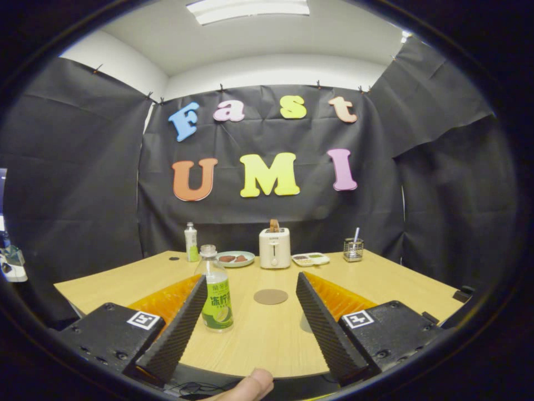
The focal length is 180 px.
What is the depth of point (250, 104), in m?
1.132
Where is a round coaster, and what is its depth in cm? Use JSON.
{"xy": [271, 296], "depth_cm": 44.1}
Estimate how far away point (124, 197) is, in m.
0.959
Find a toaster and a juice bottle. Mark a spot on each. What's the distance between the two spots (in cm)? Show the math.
Toaster: at (275, 248), depth ≈ 69.0 cm
Juice bottle: at (217, 293), depth ≈ 26.4 cm
Gap in the image plane ≈ 14.9 cm
Depth gap = 69.0 - 26.4 = 42.6 cm
Distance = √(gap in the image plane² + depth gap²) = √(14.9² + 42.6²) = 45.1 cm
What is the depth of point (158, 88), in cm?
130.5
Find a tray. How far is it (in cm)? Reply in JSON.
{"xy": [311, 259], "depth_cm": 74.4}
